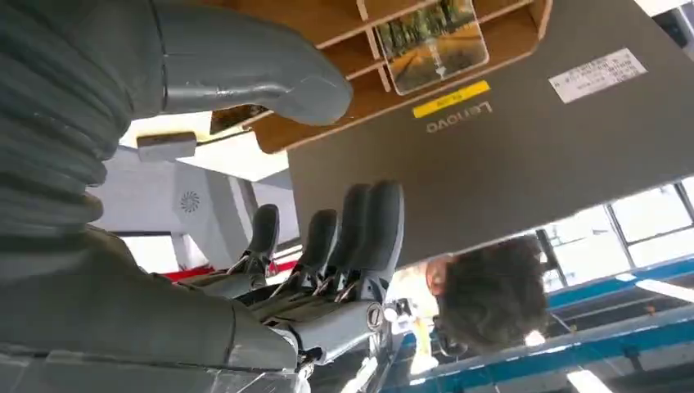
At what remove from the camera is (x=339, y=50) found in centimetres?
18.5

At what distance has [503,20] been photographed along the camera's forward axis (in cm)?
19.8

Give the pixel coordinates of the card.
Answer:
(431, 33)

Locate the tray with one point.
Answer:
(368, 100)

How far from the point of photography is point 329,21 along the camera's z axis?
161 mm
